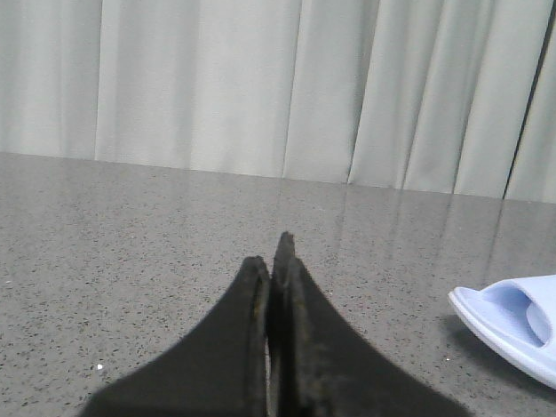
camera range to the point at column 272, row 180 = 741 millimeters
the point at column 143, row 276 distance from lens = 373 millimeters
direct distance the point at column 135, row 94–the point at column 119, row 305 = 461 millimeters
